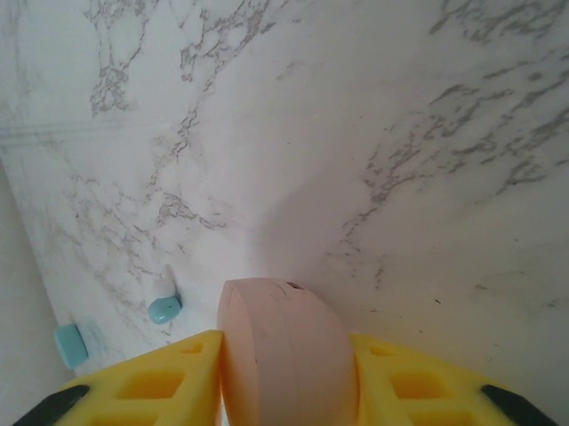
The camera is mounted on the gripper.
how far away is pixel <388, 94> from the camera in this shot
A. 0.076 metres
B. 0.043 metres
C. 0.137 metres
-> A
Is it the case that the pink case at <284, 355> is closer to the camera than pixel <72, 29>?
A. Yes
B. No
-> A
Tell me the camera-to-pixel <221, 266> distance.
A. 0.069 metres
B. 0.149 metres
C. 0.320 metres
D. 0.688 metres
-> B
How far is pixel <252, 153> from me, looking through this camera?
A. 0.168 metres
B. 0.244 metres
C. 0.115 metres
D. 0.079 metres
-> C
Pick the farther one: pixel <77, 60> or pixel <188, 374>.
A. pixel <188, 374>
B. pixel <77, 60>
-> B
